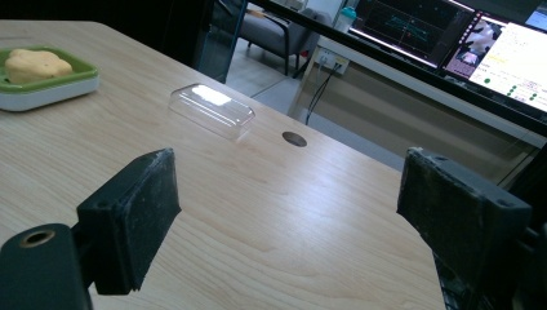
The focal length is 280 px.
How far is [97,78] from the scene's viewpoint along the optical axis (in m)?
0.394

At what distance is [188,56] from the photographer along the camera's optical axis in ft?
4.161

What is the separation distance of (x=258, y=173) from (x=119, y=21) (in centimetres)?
101.3

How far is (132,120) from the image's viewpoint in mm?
385

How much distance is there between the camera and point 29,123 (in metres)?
0.314

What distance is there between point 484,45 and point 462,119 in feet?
1.974

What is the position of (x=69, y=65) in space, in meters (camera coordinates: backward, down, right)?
(-0.375, -0.121, -0.275)

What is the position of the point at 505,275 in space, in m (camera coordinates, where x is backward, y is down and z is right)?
(-0.068, 0.029, 0.056)

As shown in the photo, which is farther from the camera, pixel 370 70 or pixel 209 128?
pixel 370 70

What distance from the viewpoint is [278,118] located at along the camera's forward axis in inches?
22.33

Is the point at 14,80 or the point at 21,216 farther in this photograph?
the point at 14,80

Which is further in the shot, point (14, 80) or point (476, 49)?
point (476, 49)

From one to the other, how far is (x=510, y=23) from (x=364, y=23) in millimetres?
823

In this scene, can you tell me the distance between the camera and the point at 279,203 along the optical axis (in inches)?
13.53

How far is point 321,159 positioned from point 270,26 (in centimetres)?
193.0

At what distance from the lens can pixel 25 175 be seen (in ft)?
0.840

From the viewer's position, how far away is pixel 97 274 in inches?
2.54

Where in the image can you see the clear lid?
(212, 110)
